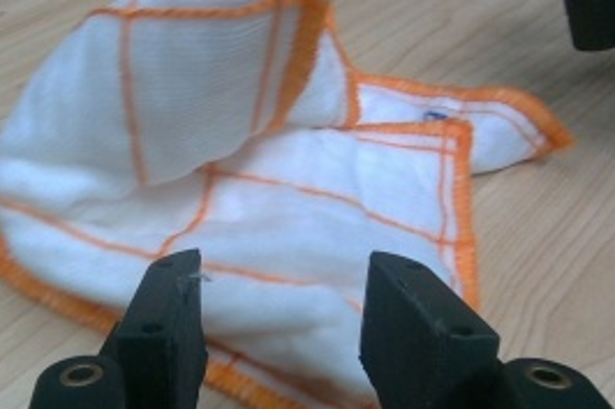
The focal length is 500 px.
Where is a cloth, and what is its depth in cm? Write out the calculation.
Location: (257, 197)
Edges: (38, 73), (476, 297)
Span in pixels = sqrt((476 - 38)**2 + (297 - 73)**2) = 492 px
Physical span ~ 14.2 cm
Distance = focal length * physical span / span in pixels = 500 * 14.2 / 492 = 14.4 cm
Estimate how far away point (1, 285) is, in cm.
16.2
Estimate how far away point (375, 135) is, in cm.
18.0
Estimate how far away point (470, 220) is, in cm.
17.2
